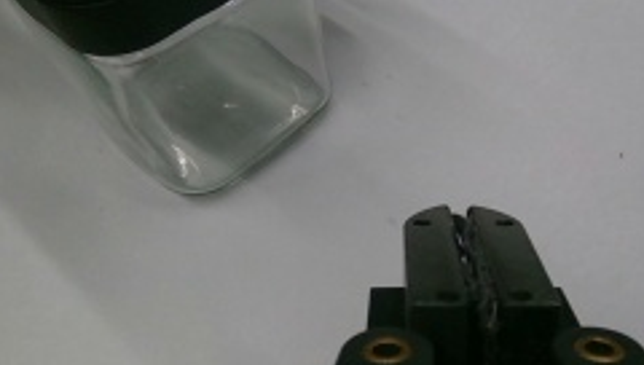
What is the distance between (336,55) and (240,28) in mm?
58

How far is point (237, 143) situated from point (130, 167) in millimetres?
40

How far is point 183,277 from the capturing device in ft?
0.629

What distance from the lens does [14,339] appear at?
0.188 metres

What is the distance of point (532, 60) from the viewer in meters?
0.225

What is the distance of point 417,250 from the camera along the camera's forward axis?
0.299ft

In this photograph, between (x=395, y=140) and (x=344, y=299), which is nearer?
(x=344, y=299)

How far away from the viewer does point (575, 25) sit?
233 mm

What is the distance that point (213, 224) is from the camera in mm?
202

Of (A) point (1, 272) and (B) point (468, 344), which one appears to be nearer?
(B) point (468, 344)

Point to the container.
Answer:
[205,95]

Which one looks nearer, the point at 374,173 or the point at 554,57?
the point at 374,173

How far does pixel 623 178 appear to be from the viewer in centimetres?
19.0

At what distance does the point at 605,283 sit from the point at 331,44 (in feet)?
0.462

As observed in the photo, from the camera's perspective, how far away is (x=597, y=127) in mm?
203

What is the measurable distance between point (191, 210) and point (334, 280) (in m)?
0.056

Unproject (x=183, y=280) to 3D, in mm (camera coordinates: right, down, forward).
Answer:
(-43, 31, 191)

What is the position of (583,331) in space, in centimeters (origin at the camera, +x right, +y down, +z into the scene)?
(3.3, 1.9, 6.9)
